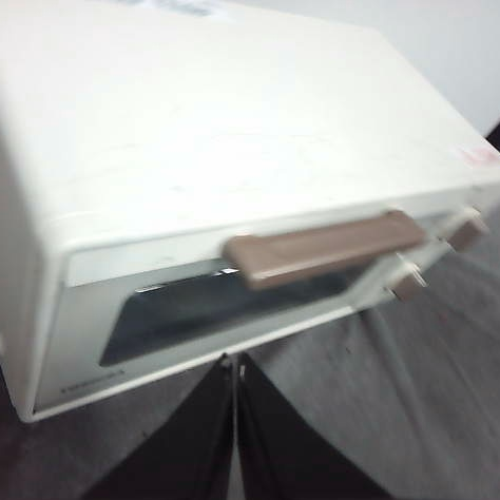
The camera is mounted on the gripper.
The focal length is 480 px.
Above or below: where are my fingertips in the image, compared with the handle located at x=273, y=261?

Below

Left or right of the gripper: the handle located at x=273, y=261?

Right

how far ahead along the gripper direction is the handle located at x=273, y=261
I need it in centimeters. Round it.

10 cm

